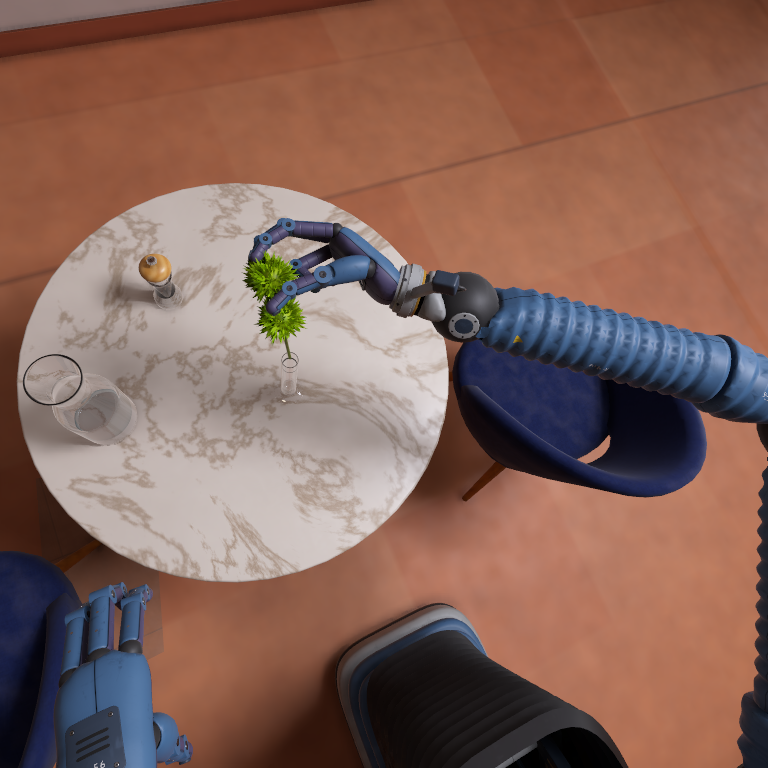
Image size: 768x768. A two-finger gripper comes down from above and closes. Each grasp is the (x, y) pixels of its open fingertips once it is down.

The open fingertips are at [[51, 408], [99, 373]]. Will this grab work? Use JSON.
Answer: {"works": true}

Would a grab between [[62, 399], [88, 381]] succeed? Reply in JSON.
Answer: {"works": false, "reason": "slips"}

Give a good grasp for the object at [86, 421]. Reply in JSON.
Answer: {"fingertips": [[53, 419], [91, 372]]}

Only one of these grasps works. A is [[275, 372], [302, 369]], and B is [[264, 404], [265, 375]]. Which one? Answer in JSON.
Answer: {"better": "A", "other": "misses"}

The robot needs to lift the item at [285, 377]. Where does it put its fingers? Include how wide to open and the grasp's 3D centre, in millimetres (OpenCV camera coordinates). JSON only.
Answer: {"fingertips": [[276, 366], [302, 368]], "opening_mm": 44, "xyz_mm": [-159, -28, 888]}

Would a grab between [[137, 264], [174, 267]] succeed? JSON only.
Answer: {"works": true}

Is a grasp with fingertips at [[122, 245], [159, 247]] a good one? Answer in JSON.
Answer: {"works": false, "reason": "misses"}

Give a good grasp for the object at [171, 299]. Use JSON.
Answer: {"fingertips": [[134, 276], [176, 262]]}

